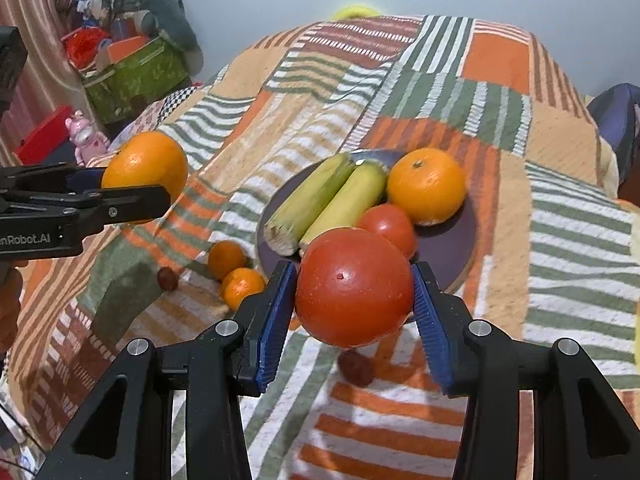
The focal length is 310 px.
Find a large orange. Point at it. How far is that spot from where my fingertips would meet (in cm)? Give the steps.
Where the fingertips would meet: at (352, 280), depth ≈ 12.9 cm
Large orange: at (426, 185), depth ≈ 23.4 cm
Ahead = object depth - fingertip depth = 23.4 - 12.9 = 10.5 cm
Right of the fingertips ≈ 5.8 cm
Down from the fingertips ≈ -4.4 cm
Distance = sqrt(ahead^2 + right^2 + down^2) = sqrt(10.5^2 + 5.8^2 + (-4.4)^2) = 12.8 cm
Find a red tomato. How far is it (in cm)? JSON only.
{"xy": [354, 295], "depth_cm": 9.7}
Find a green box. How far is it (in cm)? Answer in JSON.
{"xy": [144, 75], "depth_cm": 116.9}
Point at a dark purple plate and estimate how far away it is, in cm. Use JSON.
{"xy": [446, 246], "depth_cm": 23.9}
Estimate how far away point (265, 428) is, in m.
0.151
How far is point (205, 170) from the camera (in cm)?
34.8
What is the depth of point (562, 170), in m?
0.332
